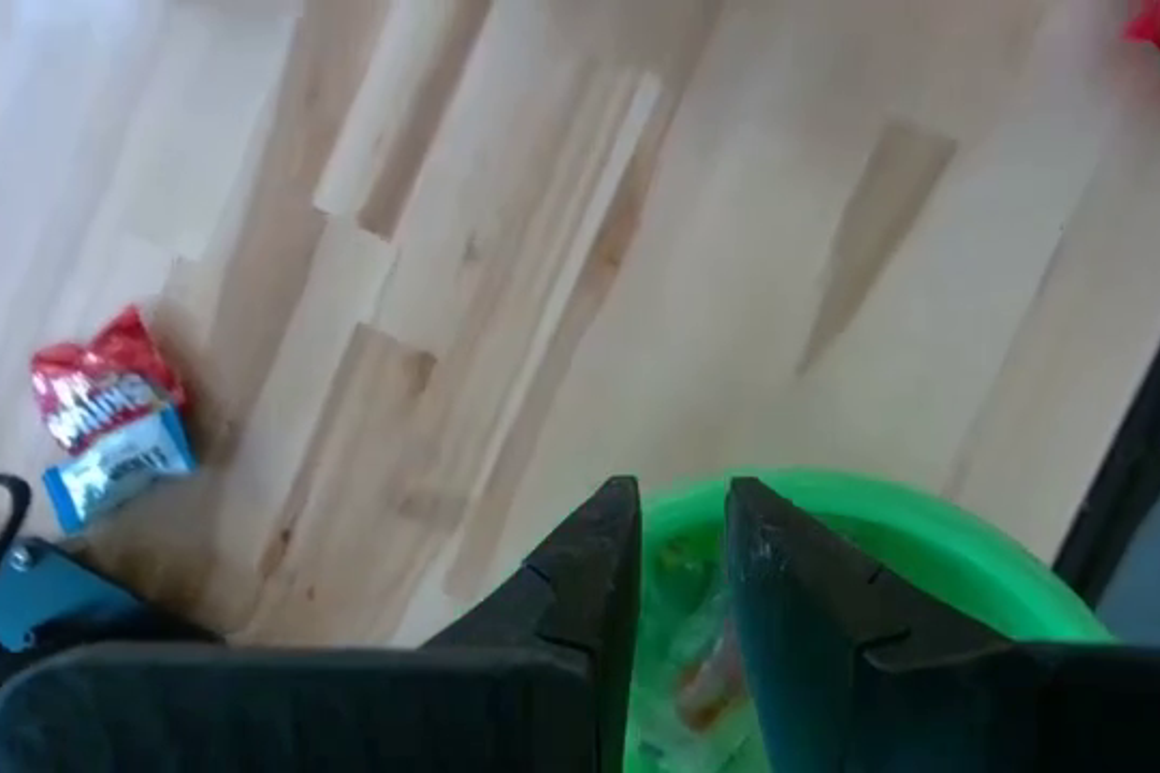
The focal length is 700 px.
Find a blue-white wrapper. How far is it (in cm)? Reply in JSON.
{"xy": [140, 454], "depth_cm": 31.5}
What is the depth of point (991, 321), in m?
0.29
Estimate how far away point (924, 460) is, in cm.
29.0
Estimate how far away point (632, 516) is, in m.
0.09
